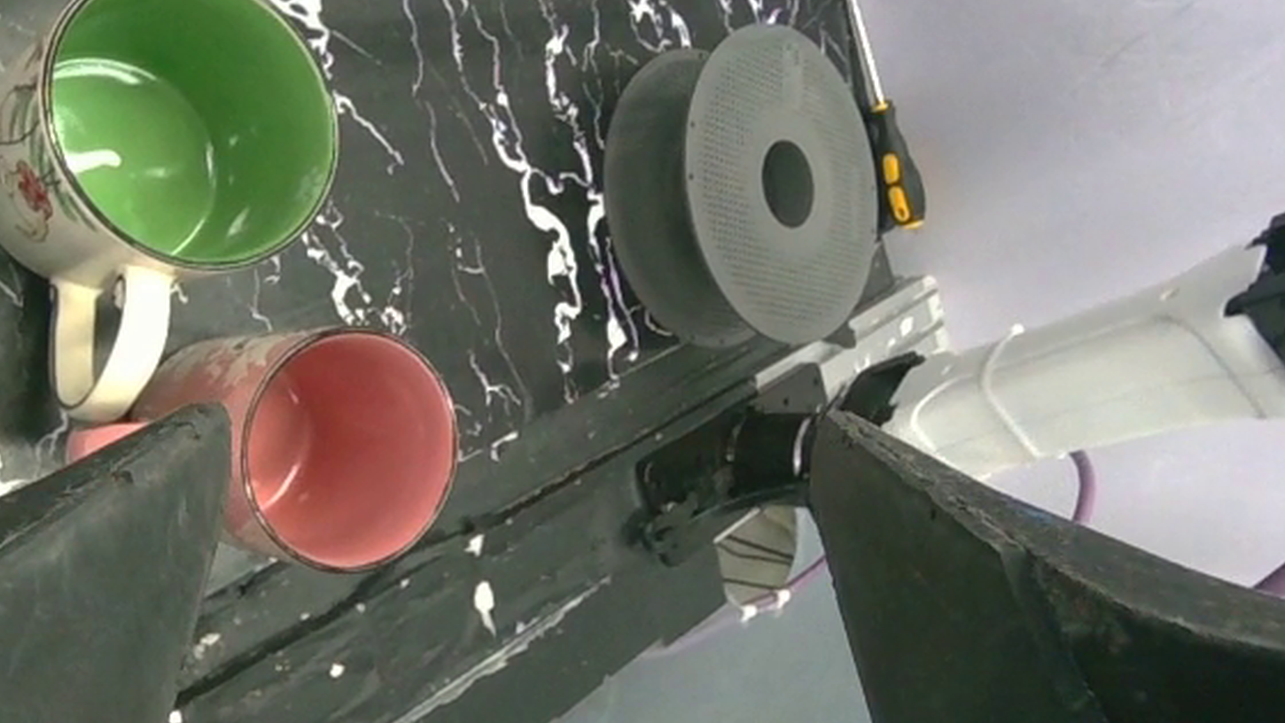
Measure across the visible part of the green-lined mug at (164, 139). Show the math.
Physical size ~ 12.8 cm
Edge pixels: (37, 270), (282, 19)
Size in the image = sqrt((282 - 37)**2 + (270 - 19)**2) = 351 px
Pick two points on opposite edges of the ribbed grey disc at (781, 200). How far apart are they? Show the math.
Physical size ~ 19.5 cm
Edge pixels: (767, 25), (793, 343)
Size in the image = sqrt((793 - 767)**2 + (343 - 25)**2) = 319 px
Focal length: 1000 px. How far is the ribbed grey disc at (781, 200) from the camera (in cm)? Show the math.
Depth = focal length * physical size / size in the image = 1000 * 19.5 / 319 = 61.1 cm
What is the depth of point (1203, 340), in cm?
40.9
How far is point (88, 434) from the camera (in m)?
0.310
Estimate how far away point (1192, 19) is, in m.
0.641
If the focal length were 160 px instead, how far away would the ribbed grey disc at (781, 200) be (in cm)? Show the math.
Depth = focal length * physical size / size in the image = 160 * 19.5 / 319 = 9.8 cm
